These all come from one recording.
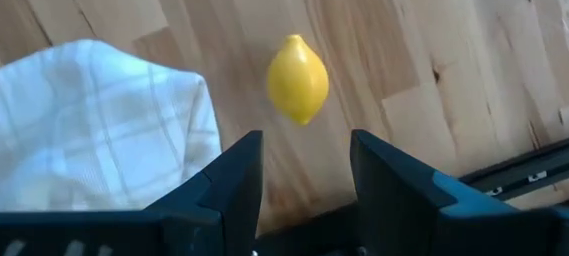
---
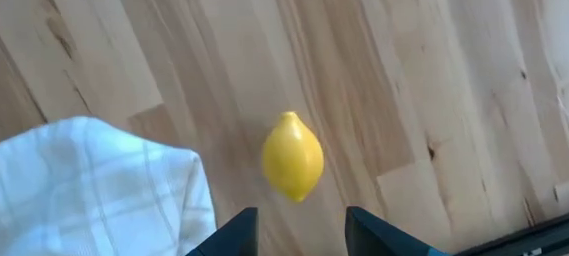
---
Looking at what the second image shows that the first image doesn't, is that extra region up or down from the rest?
up
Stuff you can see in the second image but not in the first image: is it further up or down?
up
